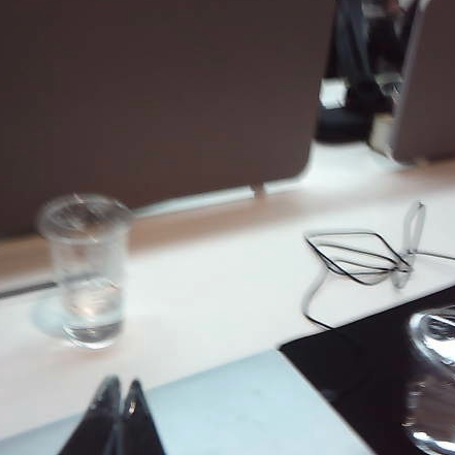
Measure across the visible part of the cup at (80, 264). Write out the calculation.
True size ~ 16.4 cm
Edges: (73, 342), (87, 194)
Apparent size = sqrt((87 - 73)**2 + (342 - 194)**2) = 149 px
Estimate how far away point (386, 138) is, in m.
1.035
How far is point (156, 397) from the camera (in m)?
0.434
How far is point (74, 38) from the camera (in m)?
0.606
